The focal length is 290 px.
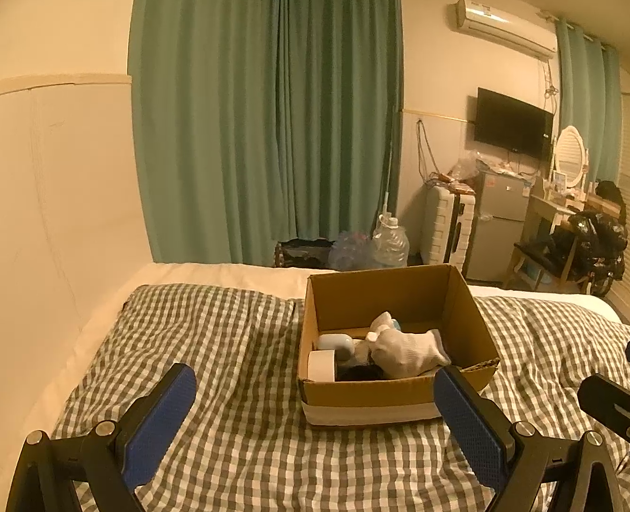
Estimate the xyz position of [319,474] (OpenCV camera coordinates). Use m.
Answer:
(0.005, 0.242, 0.258)

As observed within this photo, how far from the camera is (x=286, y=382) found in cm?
37.8

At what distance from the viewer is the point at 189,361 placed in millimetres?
386

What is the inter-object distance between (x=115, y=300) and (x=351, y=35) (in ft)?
5.74

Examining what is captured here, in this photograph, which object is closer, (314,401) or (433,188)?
(314,401)

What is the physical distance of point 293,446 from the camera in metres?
0.29

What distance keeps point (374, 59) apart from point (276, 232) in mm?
1322

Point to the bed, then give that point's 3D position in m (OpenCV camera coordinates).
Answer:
(250, 458), at (-0.078, 0.237, 0.278)

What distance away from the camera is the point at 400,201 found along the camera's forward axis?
2218 millimetres

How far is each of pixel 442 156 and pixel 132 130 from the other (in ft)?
6.85

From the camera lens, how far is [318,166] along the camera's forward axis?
1.92 meters

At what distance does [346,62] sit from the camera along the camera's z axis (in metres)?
1.48

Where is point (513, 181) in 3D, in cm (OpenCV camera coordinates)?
(136.8, -54.7, 163.2)

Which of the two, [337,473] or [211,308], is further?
[211,308]

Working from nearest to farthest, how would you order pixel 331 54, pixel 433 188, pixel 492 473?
pixel 492 473 < pixel 331 54 < pixel 433 188

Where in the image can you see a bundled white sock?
(409, 351)

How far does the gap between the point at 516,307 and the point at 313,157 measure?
1632mm

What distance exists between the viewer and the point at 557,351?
1.191ft

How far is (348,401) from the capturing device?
0.899 ft
